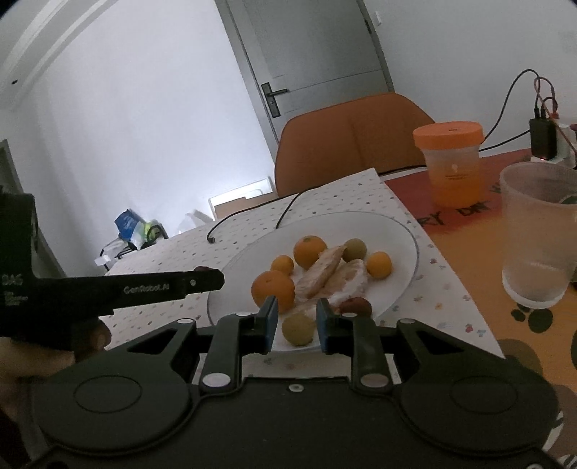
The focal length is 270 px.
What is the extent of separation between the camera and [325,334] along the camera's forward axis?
95 mm

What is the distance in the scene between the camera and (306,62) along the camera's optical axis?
4.702 ft

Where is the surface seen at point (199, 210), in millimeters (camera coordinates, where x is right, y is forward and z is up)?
(-721, 1908, 214)

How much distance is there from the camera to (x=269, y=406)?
49 millimetres

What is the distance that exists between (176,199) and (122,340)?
5.761 feet

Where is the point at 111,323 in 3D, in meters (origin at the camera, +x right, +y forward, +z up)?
(-0.305, 0.351, -0.140)

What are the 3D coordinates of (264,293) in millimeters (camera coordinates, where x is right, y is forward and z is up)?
(-30, 247, -51)

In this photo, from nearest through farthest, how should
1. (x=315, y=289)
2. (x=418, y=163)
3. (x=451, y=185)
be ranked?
(x=315, y=289) < (x=451, y=185) < (x=418, y=163)

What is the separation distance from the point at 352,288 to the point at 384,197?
0.242 m

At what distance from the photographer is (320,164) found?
711 millimetres

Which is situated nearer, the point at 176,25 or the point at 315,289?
the point at 315,289

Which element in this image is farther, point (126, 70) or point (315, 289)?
point (126, 70)

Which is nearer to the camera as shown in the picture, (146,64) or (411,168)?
(411,168)

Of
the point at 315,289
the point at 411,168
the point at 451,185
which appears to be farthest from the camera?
the point at 411,168

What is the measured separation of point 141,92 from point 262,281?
1986 mm

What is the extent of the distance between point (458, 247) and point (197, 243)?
1.520 feet

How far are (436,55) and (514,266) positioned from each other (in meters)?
1.113

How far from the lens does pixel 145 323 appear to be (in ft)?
1.067

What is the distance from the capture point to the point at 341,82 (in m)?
1.486

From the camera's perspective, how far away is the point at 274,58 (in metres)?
1.421

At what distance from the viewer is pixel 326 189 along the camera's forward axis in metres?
0.529

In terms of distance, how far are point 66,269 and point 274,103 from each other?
9.131 ft

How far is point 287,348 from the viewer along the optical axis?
0.619ft
